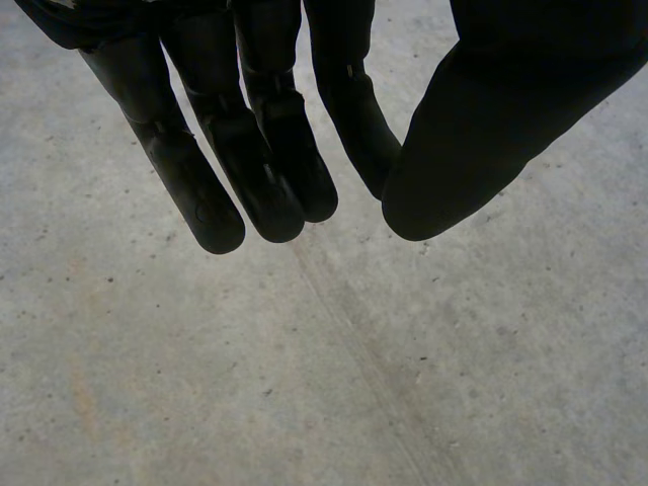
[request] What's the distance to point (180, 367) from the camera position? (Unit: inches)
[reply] 21.1 in.
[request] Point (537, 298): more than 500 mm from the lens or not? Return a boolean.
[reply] True
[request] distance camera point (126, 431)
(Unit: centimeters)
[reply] 49.5 cm.
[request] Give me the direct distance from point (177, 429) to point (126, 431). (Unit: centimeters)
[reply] 6.4 cm.
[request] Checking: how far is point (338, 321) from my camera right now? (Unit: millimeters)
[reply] 577 mm.
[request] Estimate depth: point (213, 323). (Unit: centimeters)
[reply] 56.6 cm.
